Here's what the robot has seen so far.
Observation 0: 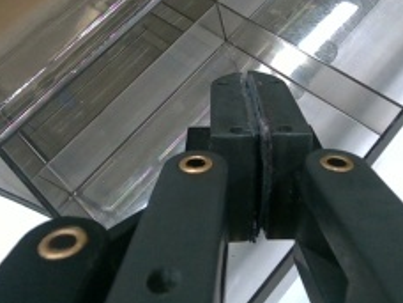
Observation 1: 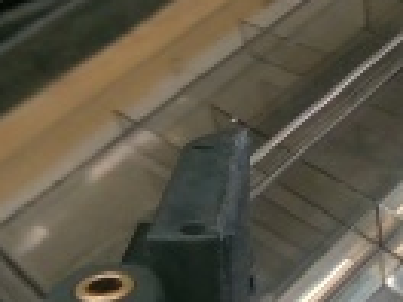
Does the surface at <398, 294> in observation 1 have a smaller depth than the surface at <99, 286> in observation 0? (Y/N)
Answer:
N
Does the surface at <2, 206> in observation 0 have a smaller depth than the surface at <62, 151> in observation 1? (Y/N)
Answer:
Y
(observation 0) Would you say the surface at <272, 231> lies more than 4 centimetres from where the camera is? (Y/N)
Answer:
Y
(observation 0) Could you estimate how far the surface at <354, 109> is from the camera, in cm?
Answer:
18.6 centimetres
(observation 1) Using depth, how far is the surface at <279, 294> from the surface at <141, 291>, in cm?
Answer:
11.0 centimetres
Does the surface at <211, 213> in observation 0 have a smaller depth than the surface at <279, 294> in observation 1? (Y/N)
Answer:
Y
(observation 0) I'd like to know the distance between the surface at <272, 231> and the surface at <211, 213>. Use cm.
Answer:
3.4 centimetres
